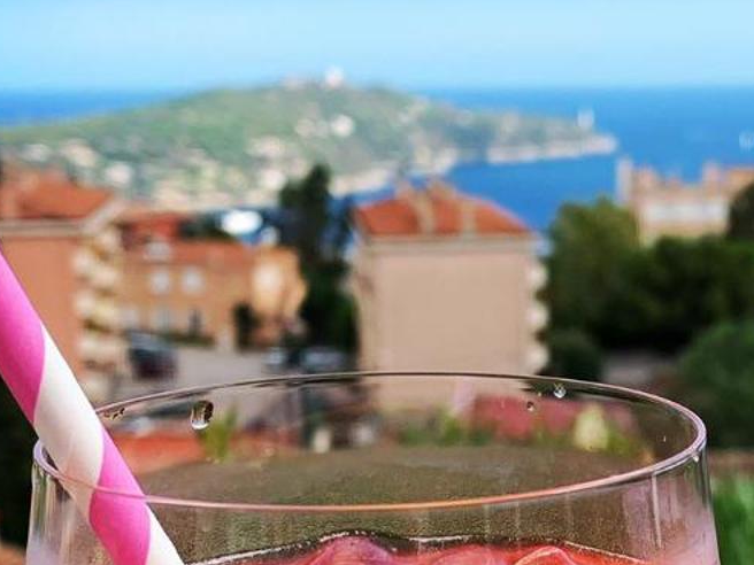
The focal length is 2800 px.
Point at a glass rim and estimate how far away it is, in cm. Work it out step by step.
Pixel: (397, 379)
Edges: (33, 453), (705, 430)
Size in the image = sqrt((705 - 33)**2 + (453 - 430)**2) = 672 px
Physical size ~ 7.8 cm
Distance = focal length * physical size / size in the image = 2800 * 7.8 / 672 = 32.5 cm
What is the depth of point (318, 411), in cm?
32.4
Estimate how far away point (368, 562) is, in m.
0.323
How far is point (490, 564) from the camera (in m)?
0.322
